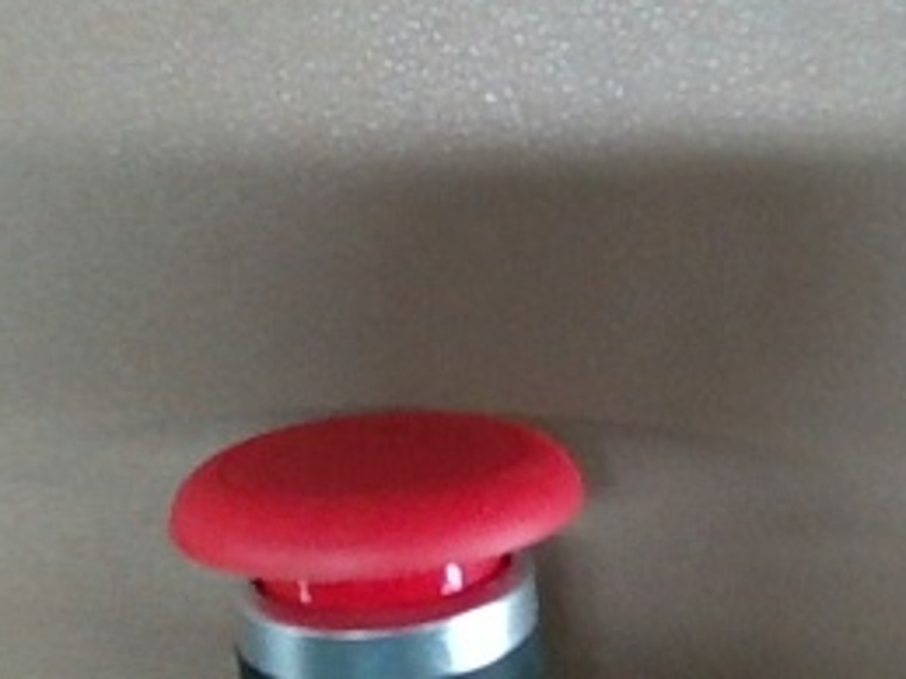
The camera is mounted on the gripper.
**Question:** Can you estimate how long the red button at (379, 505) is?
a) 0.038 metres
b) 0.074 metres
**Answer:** a) 0.038 metres

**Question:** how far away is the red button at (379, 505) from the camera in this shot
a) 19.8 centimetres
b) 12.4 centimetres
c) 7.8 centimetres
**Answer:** b) 12.4 centimetres

